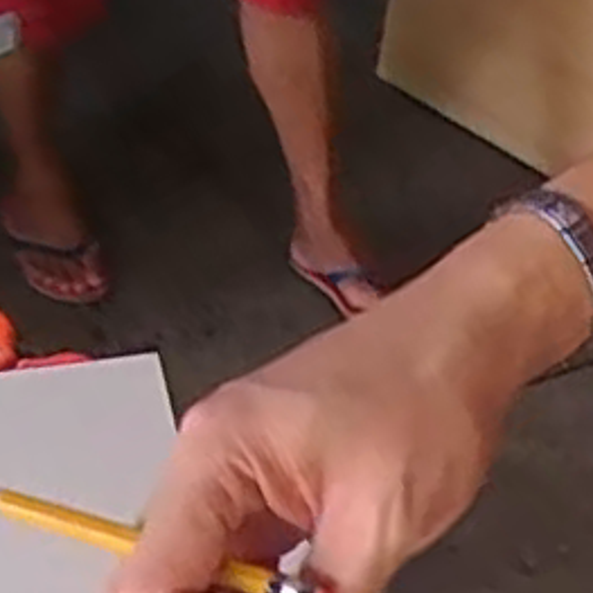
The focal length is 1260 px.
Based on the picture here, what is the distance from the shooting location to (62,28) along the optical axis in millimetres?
1590

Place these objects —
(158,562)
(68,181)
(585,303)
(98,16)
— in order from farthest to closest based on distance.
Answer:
(68,181)
(98,16)
(585,303)
(158,562)

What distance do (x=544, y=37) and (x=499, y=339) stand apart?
1.83 metres

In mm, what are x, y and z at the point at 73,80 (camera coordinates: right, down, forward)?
(-307, -298, 1733)

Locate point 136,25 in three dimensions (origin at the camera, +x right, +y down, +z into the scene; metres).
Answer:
(-0.223, -0.376, 1.753)

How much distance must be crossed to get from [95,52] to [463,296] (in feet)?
4.82

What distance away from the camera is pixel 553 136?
2090 mm

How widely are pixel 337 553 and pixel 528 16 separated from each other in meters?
1.87

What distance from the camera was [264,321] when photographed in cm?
182.0

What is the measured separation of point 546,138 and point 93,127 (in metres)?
0.75

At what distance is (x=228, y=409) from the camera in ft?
1.05

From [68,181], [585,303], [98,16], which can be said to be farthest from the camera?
[68,181]

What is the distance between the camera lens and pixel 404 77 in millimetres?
2071

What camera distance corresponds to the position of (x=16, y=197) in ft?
5.85

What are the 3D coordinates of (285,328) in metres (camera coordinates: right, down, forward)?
(-0.017, 0.046, 1.846)

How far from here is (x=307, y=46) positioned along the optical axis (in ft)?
5.69

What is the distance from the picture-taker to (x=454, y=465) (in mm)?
321

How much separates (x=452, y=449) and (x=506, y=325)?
39 millimetres

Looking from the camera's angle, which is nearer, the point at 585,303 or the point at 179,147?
the point at 585,303

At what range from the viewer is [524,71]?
82.16 inches

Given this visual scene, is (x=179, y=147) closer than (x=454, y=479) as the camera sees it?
No

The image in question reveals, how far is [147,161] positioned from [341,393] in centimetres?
166.6

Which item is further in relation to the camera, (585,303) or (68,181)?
(68,181)
